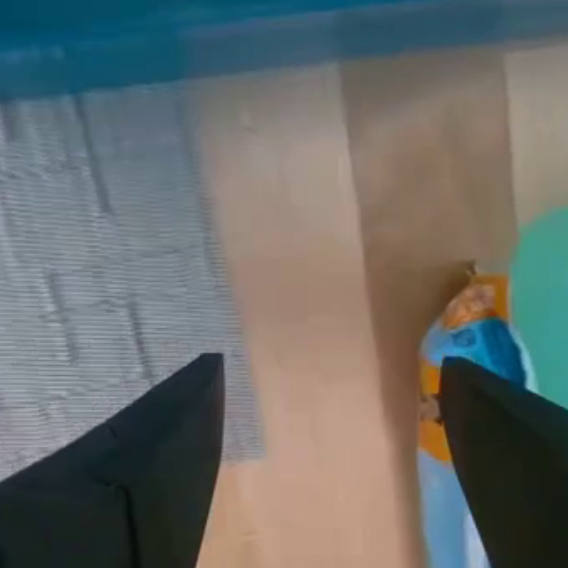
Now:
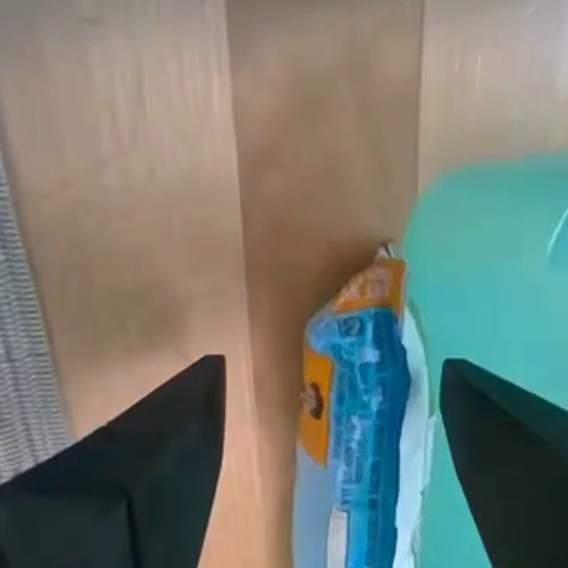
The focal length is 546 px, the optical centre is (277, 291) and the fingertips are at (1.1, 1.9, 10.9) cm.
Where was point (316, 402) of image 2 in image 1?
[438, 411]
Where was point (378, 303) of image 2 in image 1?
[483, 315]
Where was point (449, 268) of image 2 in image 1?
[549, 289]
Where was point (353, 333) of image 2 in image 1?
[466, 344]
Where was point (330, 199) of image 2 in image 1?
[437, 239]
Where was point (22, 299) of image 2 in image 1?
[225, 317]
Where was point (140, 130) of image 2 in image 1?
[286, 200]
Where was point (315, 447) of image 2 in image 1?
[440, 453]
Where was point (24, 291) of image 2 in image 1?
[226, 311]
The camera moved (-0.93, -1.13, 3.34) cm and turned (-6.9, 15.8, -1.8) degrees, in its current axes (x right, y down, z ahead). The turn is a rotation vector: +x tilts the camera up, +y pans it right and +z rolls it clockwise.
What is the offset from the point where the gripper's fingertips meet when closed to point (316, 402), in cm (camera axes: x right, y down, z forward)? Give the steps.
In image 1: (438, 411)
Lens distortion: small
With the camera's turn undone = (438, 411) rotated by (6.9, -15.8, 1.8) degrees = (279, 342)
Parallax in y = 342 - 402 = -60 px
Pixels from centre = 342 - 291 = 51 px
Depth = (focal length * move down - pixels from centre * move ahead) / parallax = (546 * (-1.13) - 51 * 3.34) / (-60) = (-616.98 - 170.34) / (-60) = -787.32 / (-60) = 13.1 cm
Right of the camera = (x - centre x) * depth / focal length = (316 - 277) * 13.1 / 546 = 0.9 cm
Down from the camera = (y - centre y) * depth / focal length = (402 - 291) * 13.1 / 546 = 2.7 cm
From the fingertips = (right, down, depth) - fingertips = (0.9, 2.7, 13.1) - (1.1, 1.9, 10.9) = (-0.2, 0.8, 2.2) cm
Would closing now pinch that exact spot? no
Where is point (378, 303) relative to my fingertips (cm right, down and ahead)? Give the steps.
In image 1: (483, 315)
Lens distortion: small
With the camera's turn undone = (483, 315) rotated by (6.9, -15.8, 1.8) degrees = (324, 253)
Parallax in x = 324 - 378 = -54 px
Pixels from centre = 324 - 277 = 47 px
Depth = (focal length * move right - pixels from centre * move ahead) / parallax = (546 * (-0.93) - 47 * 3.34) / (-54) = (-507.78 - 156.98) / (-54) = -664.76 / (-54) = 12.3 cm
Right of the camera = (x - centre x) * depth / focal length = (378 - 277) * 12.3 / 546 = 2.3 cm
Down from the camera = (y - centre y) * depth / focal length = (303 - 291) * 12.3 / 546 = 0.3 cm
From the fingertips = (right, down, depth) - fingertips = (2.3, 0.3, 12.3) - (1.1, 1.9, 10.9) = (1.2, -1.6, 1.4) cm
Would closing now pinch that exact spot? no
